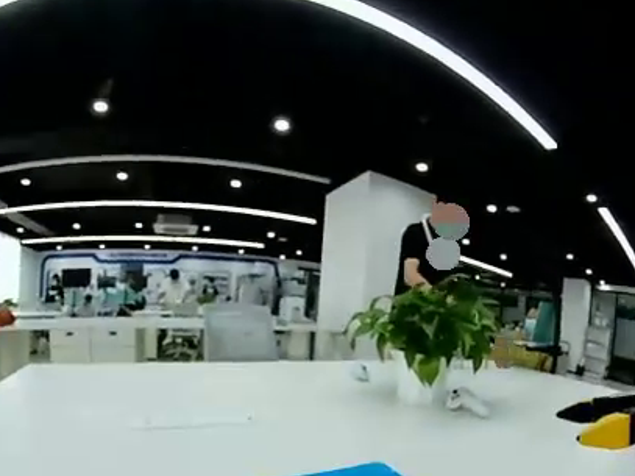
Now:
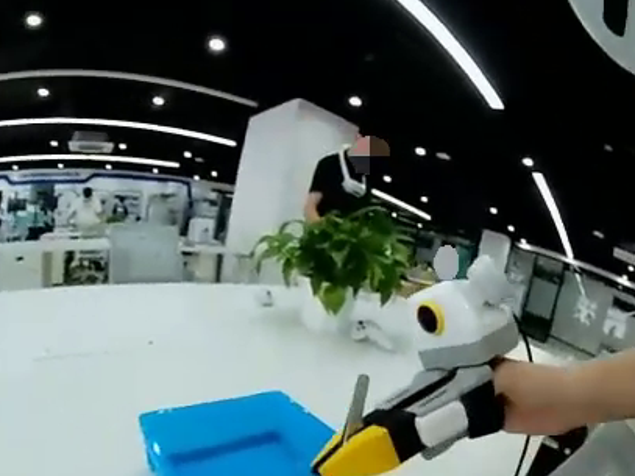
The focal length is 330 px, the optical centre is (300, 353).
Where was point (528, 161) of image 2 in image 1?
[591, 197]
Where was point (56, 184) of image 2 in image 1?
[145, 264]
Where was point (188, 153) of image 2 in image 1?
[271, 233]
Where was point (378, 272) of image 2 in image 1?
[468, 339]
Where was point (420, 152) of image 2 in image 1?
[491, 209]
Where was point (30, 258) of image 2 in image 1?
[123, 333]
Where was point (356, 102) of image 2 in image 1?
[423, 167]
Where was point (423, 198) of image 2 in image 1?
[502, 256]
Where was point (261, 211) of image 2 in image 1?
[348, 285]
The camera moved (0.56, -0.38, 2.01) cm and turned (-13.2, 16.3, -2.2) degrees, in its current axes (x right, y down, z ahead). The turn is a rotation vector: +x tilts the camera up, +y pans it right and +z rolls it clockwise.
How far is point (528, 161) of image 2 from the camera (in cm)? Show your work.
Same point in image 1: (591, 197)
Lens distortion: too large to triangulate
Estimated depth ≈ 246.3 cm
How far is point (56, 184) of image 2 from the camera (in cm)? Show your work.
Same point in image 1: (145, 264)
Lens distortion: too large to triangulate
Estimated depth ≈ 332.9 cm
